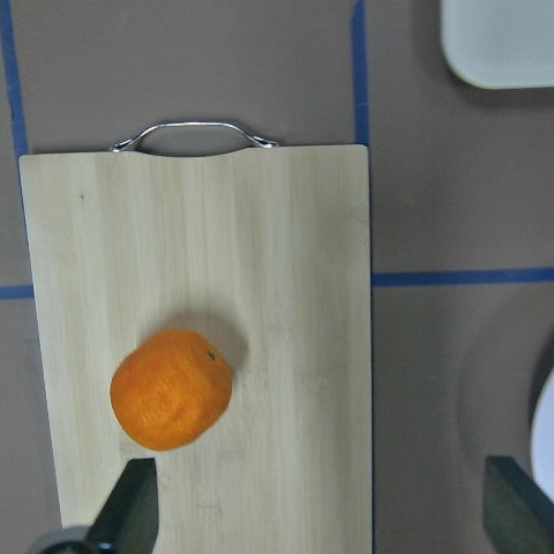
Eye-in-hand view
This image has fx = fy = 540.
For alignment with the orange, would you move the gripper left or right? Left
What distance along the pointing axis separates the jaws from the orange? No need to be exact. Approx. 0.16 meters
